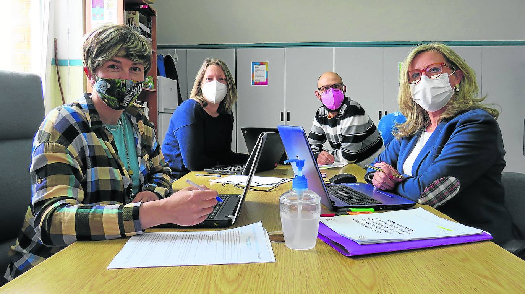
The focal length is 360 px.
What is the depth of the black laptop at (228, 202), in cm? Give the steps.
Endpoints: (161, 227), (266, 133)
Real size ≈ 38.8 cm
Size in the image = √((266 - 161)² + (227 - 133)²) = 141 px
Distance = focal length × real size / size in the image = 360 × 38.8 / 141 = 99.1 cm
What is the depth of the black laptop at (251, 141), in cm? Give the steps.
Endpoints: (241, 128), (286, 158)
Real size ≈ 30.8 cm
Size in the image = √((286 - 241)² + (158 - 128)²) = 54 px
Distance = focal length × real size / size in the image = 360 × 30.8 / 54 = 205.3 cm
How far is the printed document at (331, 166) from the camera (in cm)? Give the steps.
Endpoints: (318, 166), (348, 163)
Real size ≈ 17.7 cm
Size in the image = √((348 - 318)² + (166 - 163)²) = 30 px
Distance = focal length × real size / size in the image = 360 × 17.7 / 30 = 212.4 cm
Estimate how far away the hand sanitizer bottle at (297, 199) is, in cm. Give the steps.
Endpoints: (300, 159), (300, 250)
Real size ≈ 18.4 cm
Size in the image = 250 - 159 = 91 px
Distance = focal length × real size / size in the image = 360 × 18.4 / 91 = 72.8 cm
